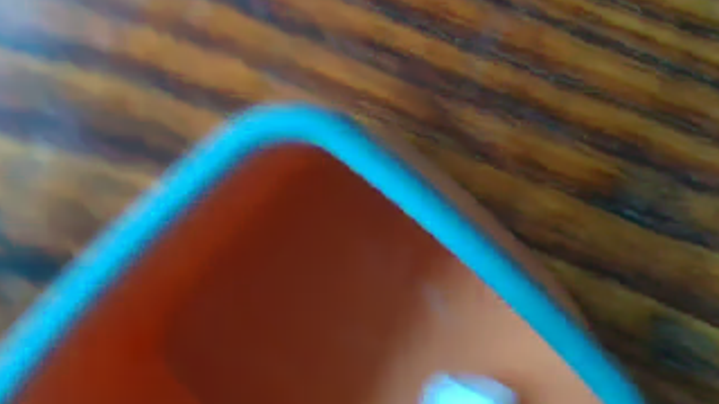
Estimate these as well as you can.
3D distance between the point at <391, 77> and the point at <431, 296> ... 92 mm.
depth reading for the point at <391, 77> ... 418 mm.
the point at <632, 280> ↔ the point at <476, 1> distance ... 131 mm.
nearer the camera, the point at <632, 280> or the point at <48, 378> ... The point at <48, 378>.
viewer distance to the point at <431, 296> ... 423 mm.
